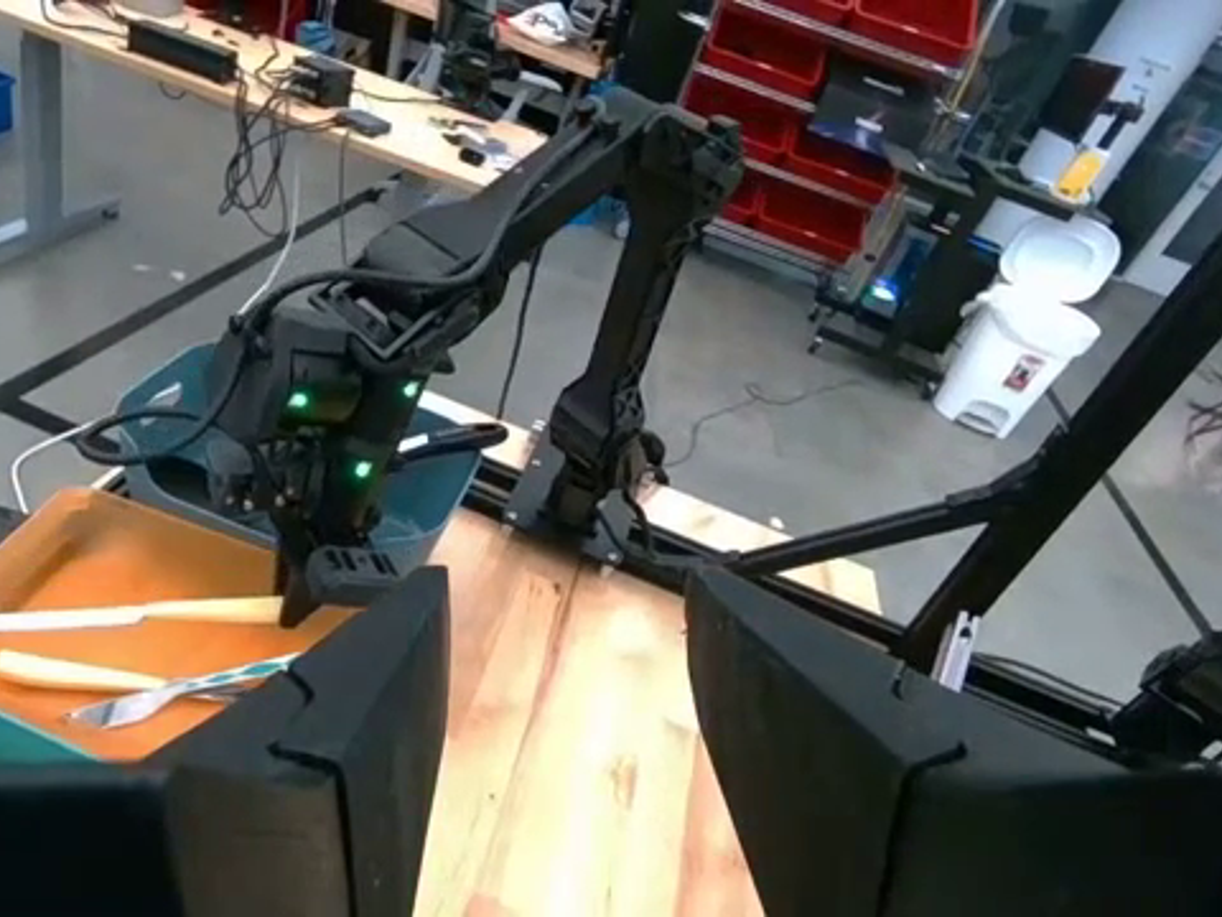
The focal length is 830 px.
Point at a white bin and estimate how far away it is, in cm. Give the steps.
Pixel: (1029, 334)
Edge pixels: (986, 432), (1045, 302)
Size in pixels = √((1045 − 986)² + (432 − 302)²) = 143 px
True size ≈ 60.0 cm
Distance = focal length × true size ÷ size in pixels = 830 × 60.0 ÷ 143 = 348.3 cm
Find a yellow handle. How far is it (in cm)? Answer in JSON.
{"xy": [26, 671], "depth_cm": 55.1}
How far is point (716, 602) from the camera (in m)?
0.092
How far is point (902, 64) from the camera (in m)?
4.009
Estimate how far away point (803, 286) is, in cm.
470.7
